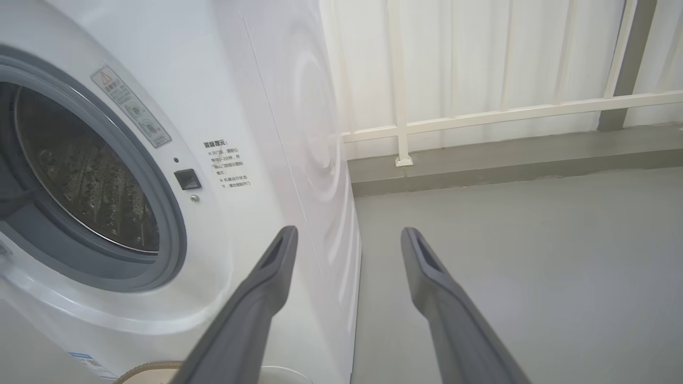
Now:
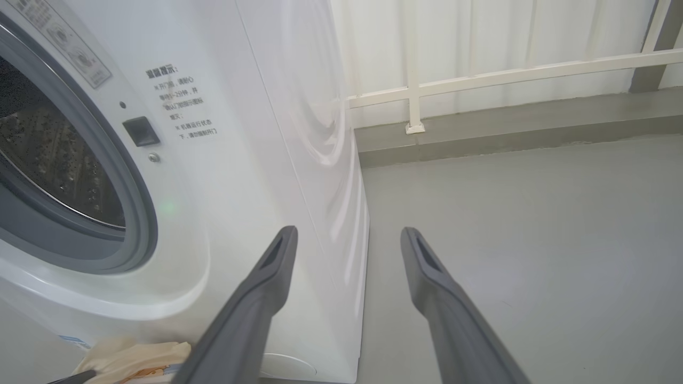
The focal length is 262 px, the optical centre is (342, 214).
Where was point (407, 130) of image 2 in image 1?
[397, 163]
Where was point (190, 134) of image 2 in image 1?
[230, 185]
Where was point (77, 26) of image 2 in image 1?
[150, 106]
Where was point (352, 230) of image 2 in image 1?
[346, 255]
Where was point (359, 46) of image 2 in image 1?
[353, 89]
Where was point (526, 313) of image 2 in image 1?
[501, 330]
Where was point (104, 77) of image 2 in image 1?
[165, 140]
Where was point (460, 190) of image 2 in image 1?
[445, 219]
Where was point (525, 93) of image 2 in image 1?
[503, 131]
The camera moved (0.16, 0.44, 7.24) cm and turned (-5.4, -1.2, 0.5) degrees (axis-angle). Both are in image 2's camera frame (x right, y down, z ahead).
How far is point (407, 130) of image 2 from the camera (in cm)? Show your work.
In image 1: (397, 163)
Lens distortion: small
Corrected for the turn = (397, 163) rotated by (5.4, 1.2, -0.5) degrees = (404, 136)
Parallax in y = 136 - 130 = 6 px, too small to triangulate
Estimated depth ≈ 113.4 cm
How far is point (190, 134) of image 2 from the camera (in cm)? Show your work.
In image 1: (230, 185)
Lens distortion: small
Corrected for the turn = (230, 185) rotated by (5.4, 1.2, -0.5) degrees = (234, 161)
Parallax in x = 234 - 190 = 44 px
Pixels from centre = 234 - 342 = -108 px
Depth = (focal length * move right - pixels from centre * move ahead) / parallax = (262 * 0.16 - (-108) * 7.24) / 44 = (41.92 - (-781.92)) / 44 = 823.84 / 44 = 18.7 cm
